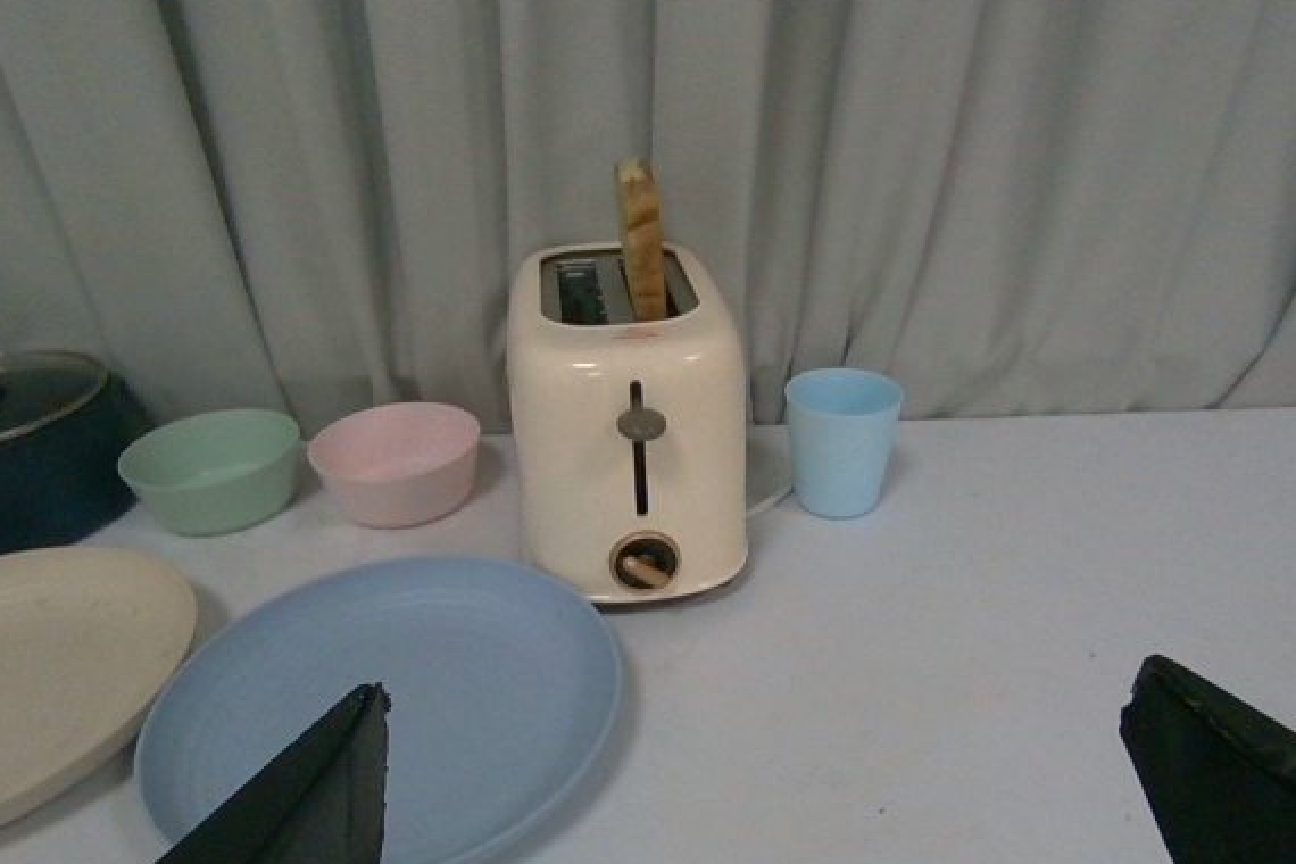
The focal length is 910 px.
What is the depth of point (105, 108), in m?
0.569
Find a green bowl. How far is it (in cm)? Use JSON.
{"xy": [228, 485], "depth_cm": 59.6}
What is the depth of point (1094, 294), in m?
0.670
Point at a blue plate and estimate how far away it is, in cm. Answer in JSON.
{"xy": [496, 662], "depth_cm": 49.2}
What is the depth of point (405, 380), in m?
0.695
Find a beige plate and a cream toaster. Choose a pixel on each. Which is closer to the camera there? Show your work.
Beige plate: at (46, 646), depth ≈ 51.3 cm
Cream toaster: at (628, 408), depth ≈ 46.6 cm
Compare the depths: 46.6 < 51.3
Closer: cream toaster
